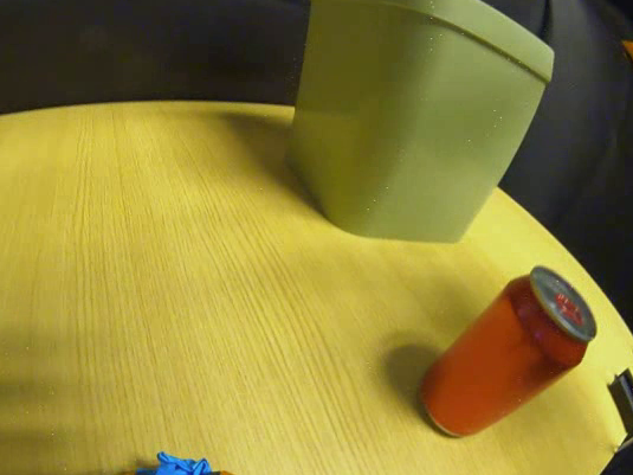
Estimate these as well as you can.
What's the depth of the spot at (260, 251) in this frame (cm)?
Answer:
27.3
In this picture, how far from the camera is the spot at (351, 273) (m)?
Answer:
0.287
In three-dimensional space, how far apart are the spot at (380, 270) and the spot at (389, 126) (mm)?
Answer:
126
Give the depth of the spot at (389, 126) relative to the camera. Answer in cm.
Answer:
27.3
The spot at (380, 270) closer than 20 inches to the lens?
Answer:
yes
